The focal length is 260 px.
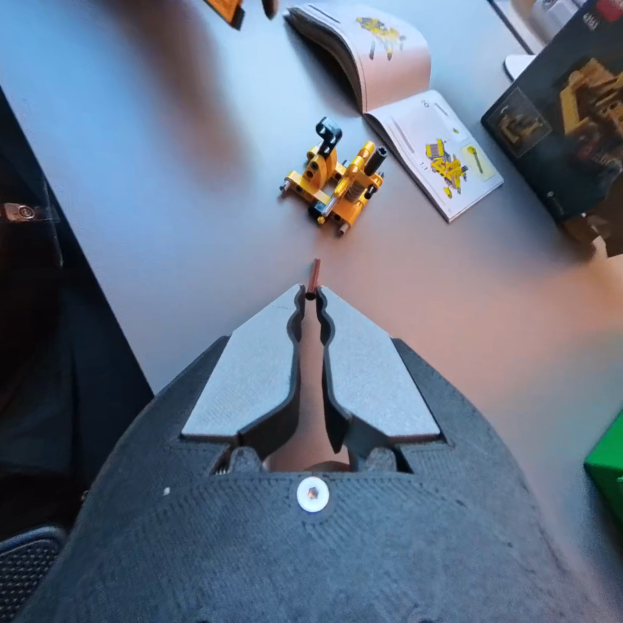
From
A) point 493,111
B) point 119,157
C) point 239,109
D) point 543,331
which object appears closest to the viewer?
point 119,157

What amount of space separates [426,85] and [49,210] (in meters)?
0.364

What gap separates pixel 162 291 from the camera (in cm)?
14.1

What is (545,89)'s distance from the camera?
236 mm

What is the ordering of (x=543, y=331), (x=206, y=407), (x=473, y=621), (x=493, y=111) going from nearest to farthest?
1. (x=473, y=621)
2. (x=206, y=407)
3. (x=543, y=331)
4. (x=493, y=111)

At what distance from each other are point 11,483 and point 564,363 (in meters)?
0.431

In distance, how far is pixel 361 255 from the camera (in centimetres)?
18.7

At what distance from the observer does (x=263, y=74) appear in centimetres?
20.9

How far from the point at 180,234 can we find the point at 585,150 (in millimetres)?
341

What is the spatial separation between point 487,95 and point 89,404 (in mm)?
515

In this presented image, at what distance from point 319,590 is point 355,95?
0.294 metres

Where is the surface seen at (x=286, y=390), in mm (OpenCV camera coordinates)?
(-7, 22, 75)

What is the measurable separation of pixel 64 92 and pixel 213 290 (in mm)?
147

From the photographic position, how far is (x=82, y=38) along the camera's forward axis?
16.9 centimetres

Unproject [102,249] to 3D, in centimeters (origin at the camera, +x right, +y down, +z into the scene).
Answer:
(-10.9, -3.2, 13.7)

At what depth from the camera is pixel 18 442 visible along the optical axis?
0.196 meters

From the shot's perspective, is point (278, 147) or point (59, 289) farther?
point (59, 289)

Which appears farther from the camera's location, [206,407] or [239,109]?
[239,109]

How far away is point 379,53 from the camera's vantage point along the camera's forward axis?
0.223 metres

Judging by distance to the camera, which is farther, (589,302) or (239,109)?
(589,302)

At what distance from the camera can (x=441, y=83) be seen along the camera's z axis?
0.285 metres

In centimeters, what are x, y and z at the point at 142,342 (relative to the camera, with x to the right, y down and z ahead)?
(-8.4, 1.5, 13.1)

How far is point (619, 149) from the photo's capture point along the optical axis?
218 mm
